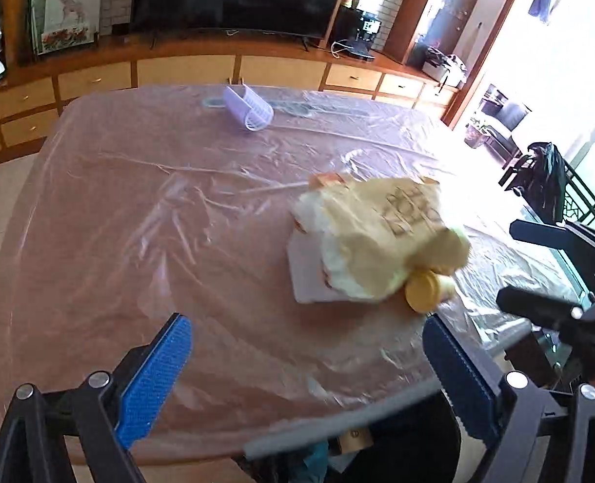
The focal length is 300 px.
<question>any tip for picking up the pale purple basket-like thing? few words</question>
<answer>Grip gently by the rim</answer>
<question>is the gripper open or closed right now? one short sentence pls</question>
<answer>The gripper is open.</answer>
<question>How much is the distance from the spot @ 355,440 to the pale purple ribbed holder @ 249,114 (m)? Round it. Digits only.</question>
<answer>0.43</answer>
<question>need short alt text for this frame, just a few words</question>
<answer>Gripper over a plastic-covered table</answer>
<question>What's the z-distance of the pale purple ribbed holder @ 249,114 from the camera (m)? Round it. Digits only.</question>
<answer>0.32</answer>
